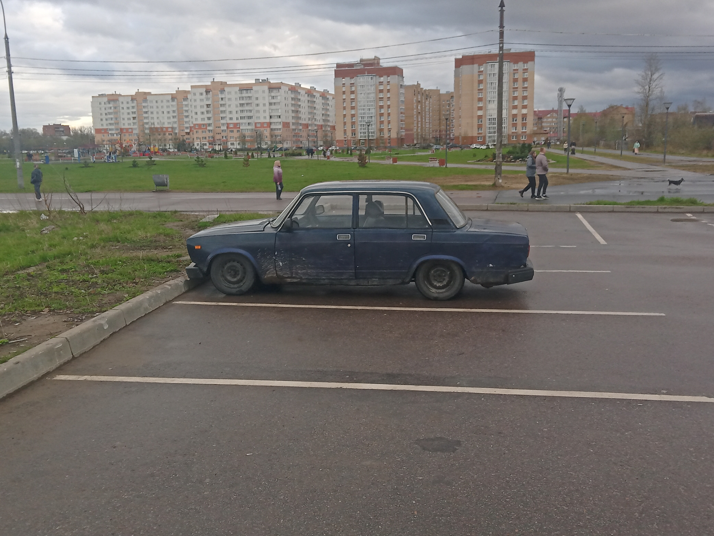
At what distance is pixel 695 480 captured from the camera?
11.1ft

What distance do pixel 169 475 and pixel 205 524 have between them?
0.60 metres

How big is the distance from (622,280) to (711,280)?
4.20 feet

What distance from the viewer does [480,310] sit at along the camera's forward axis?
7.24 m

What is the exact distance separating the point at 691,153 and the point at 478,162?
29.4m

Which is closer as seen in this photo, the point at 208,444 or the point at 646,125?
the point at 208,444

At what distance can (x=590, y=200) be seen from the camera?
20453mm

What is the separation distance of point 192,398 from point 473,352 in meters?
2.66

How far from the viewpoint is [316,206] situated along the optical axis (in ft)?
25.6

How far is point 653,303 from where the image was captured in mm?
7402

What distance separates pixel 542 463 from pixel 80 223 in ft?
46.2

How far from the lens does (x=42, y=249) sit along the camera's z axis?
11.0m

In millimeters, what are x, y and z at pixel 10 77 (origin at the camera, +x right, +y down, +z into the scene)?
(-16900, -9285, 28641)

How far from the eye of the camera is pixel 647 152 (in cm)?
6994

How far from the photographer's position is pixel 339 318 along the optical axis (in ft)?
23.0

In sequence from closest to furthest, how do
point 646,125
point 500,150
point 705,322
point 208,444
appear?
point 208,444 < point 705,322 < point 500,150 < point 646,125

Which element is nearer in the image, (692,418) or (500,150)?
(692,418)

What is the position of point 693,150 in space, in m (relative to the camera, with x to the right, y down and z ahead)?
(36.45, -12.72, 63.62)

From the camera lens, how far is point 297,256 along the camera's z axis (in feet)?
25.3

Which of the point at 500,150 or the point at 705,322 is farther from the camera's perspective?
the point at 500,150

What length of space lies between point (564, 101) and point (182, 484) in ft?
105

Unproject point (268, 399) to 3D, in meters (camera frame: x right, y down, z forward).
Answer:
(-0.70, 1.04, 4.64)

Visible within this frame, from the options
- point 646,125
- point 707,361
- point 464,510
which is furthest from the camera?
point 646,125
